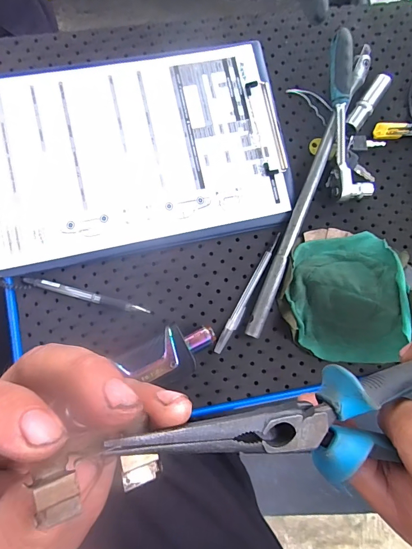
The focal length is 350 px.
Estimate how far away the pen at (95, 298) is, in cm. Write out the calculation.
Opposite edges: (21, 278), (151, 313)
Actual span across the line of sight ≈ 14.7 cm
Apparent span = sqrt((151 - 21)^2 + (313 - 278)^2) = 135 px
Depth = focal length * actual span / apparent span = 350 * 14.7 / 135 = 38.1 cm
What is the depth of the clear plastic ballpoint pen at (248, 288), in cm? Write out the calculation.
Opposite edges: (279, 234), (216, 353)
Actual span across the line of sight ≈ 15.4 cm
Apparent span = sqrt((279 - 216)^2 + (353 - 234)^2) = 135 px
Depth = focal length * actual span / apparent span = 350 * 15.4 / 135 = 39.9 cm
